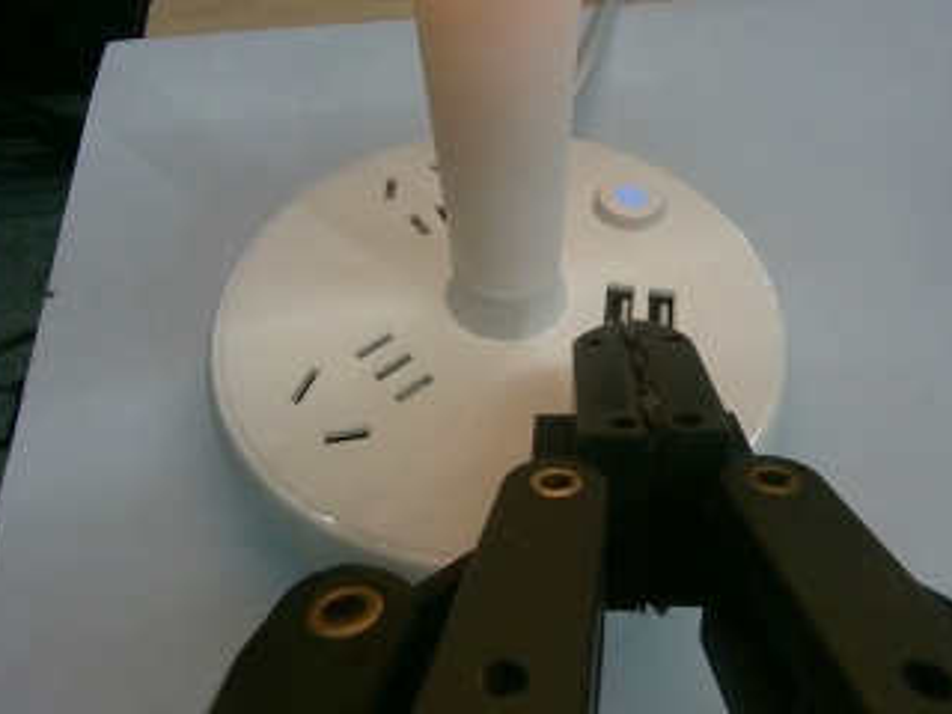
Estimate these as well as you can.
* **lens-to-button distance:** 14 cm.
